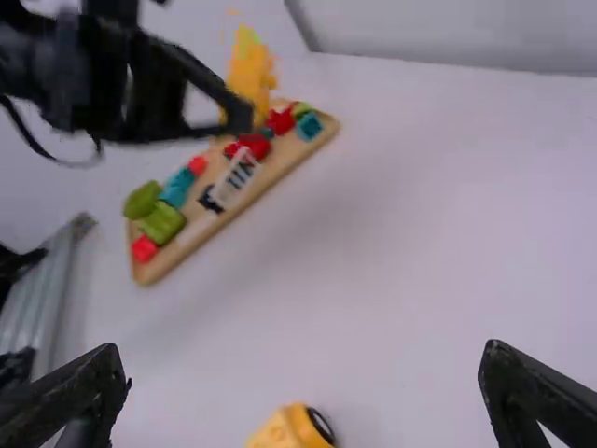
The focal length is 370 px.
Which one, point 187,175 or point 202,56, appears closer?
point 187,175

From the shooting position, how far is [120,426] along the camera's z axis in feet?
1.169

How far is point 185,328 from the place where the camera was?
0.407m

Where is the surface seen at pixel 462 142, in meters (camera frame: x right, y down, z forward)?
(0.170, -0.090, 0.380)

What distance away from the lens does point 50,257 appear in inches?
28.12

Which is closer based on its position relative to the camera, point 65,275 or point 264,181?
point 264,181

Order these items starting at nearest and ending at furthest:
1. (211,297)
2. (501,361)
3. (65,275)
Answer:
(501,361)
(211,297)
(65,275)

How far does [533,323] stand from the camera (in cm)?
23.2

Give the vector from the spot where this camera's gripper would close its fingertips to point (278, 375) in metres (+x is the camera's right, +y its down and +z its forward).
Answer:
(-0.018, 0.088, 0.209)

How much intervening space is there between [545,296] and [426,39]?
0.433 metres

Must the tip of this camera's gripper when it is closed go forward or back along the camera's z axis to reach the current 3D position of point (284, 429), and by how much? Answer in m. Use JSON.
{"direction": "forward", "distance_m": 0.133}

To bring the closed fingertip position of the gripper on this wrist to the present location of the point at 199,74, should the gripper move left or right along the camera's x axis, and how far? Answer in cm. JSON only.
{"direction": "left", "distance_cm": 5.7}

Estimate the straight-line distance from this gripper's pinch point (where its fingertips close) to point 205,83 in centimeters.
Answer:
17.0

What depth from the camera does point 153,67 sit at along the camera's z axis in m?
0.204

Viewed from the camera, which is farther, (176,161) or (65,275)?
(176,161)

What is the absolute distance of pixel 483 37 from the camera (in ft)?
1.464

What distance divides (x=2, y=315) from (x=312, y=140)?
622 millimetres

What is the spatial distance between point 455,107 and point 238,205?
12.04 inches

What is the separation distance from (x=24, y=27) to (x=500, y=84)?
0.441 m

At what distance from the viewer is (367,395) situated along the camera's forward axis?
0.255 m

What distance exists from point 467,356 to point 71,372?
0.234 meters

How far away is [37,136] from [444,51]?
752 mm

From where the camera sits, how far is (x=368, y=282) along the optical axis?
321 millimetres

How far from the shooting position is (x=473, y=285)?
0.270 meters

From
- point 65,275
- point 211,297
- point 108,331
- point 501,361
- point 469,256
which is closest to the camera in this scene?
point 501,361

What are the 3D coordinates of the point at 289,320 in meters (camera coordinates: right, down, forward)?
(-0.009, 0.085, 0.337)

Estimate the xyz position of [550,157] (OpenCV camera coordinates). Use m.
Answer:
(0.216, -0.061, 0.311)
